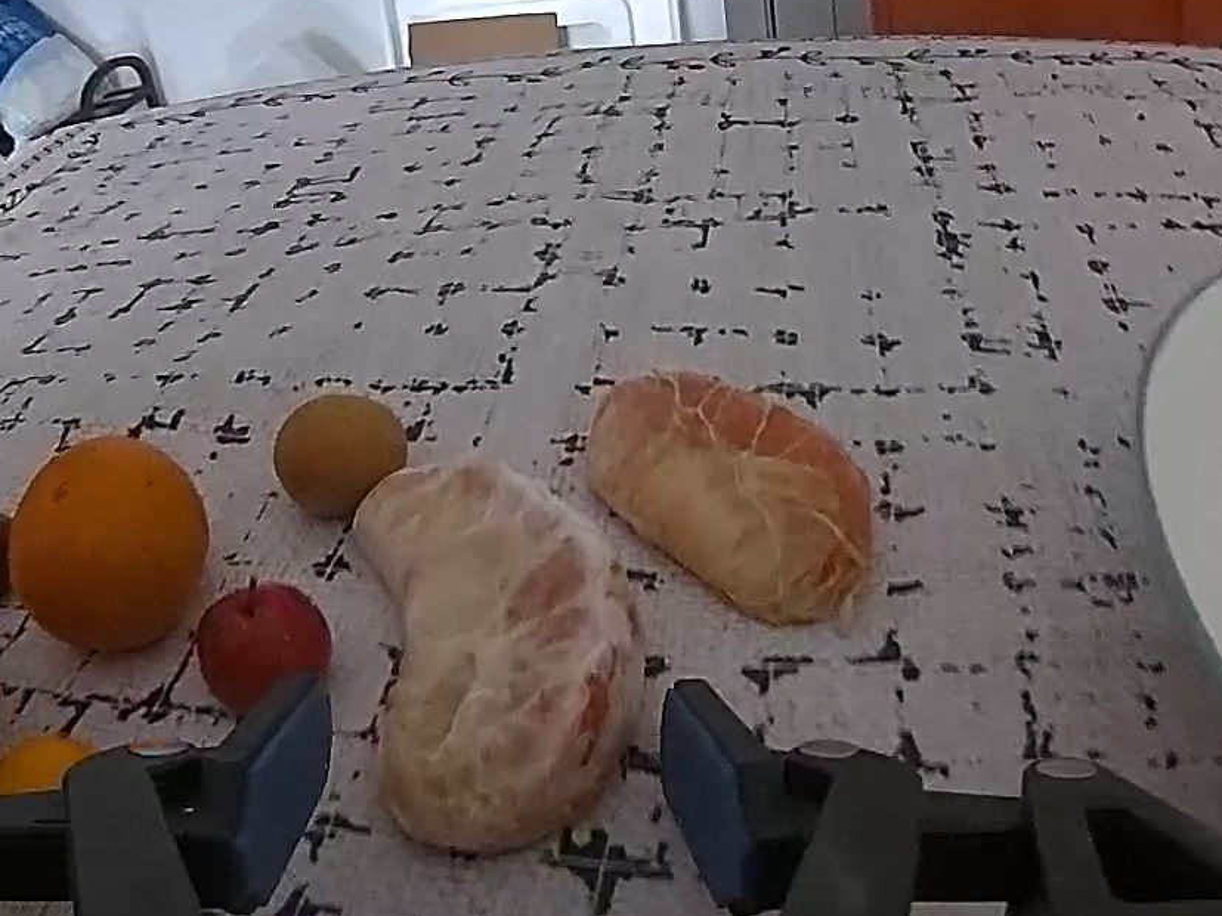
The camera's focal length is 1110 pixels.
### Can I get the width of the brown round fruit located at (342, 442)? Answer in cm. Reply in plain English.
The brown round fruit located at (342, 442) measures 2.7 cm across.

### From this vantage point, how far off is the small orange located at (111, 522)? Answer in cm. Reply in plain English.
Judging by eye, the small orange located at (111, 522) is 19.5 cm from the camera.

### For this image, determine the depth of the brown round fruit located at (342, 442). Answer in cm. Reply in plain English.
The brown round fruit located at (342, 442) sits 22.6 cm from the camera.

